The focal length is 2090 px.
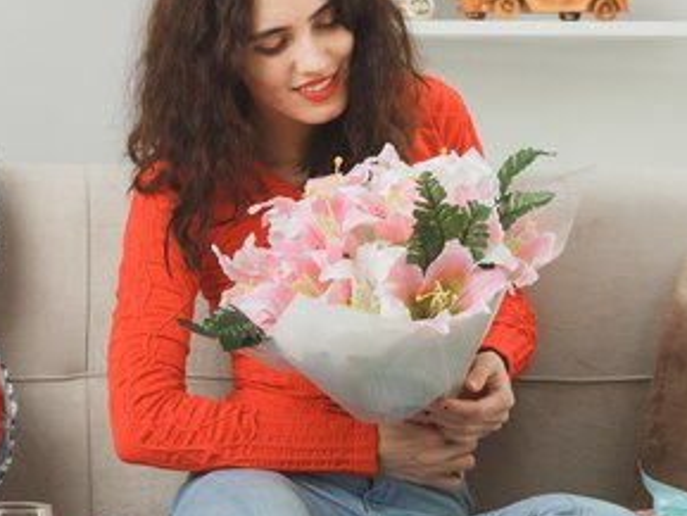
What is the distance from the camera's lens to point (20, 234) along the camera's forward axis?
2.68m

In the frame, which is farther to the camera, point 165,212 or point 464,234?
point 165,212

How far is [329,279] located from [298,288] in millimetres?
38

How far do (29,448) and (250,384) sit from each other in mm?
341

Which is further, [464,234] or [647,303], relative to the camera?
[647,303]

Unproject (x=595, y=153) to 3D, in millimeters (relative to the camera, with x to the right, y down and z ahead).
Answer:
(454, -189, 3794)

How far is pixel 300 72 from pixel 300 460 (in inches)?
17.7

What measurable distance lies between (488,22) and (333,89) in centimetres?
114

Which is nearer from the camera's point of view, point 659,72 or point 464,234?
point 464,234

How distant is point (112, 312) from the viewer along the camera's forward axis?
8.58 feet

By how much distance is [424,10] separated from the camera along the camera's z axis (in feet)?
11.7

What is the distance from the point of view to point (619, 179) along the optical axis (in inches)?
107

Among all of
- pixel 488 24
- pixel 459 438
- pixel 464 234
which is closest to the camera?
pixel 464 234

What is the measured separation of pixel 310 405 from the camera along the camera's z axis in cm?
242

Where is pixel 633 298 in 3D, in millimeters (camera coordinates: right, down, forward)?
(368, 51, 2675)

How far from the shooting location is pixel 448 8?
148 inches

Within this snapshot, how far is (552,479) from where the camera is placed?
8.64 ft

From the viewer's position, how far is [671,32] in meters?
3.54

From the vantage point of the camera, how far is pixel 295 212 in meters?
1.99

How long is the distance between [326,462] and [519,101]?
1.56 meters

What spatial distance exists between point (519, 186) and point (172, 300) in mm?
457

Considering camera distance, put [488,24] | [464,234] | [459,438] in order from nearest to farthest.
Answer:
[464,234], [459,438], [488,24]

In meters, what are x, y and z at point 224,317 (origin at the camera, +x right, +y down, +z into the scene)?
(-0.12, 0.06, 2.06)
